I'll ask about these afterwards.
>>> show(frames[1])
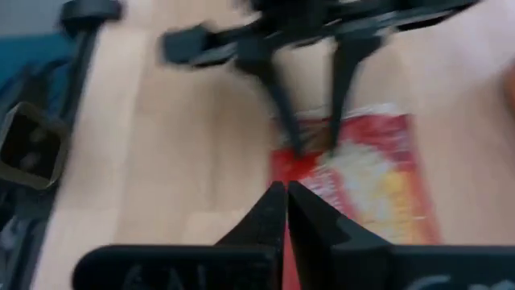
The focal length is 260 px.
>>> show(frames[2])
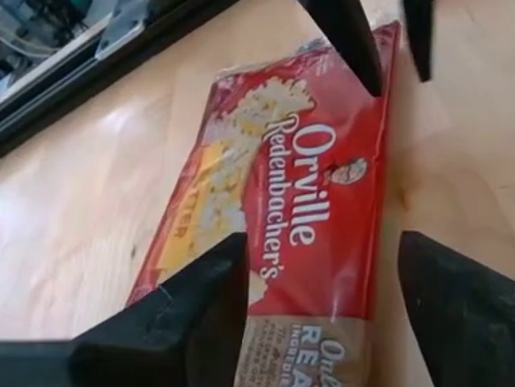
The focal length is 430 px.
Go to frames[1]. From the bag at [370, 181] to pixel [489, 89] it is 14.5 cm.
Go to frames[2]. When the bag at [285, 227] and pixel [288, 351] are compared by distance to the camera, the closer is pixel [288, 351].
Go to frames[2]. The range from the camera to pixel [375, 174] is 14.7 cm.
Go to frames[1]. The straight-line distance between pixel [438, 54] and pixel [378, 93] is 7.9 cm.
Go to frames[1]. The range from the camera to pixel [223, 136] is 20.0 cm.
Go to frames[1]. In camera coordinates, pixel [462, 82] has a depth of 22.7 cm.
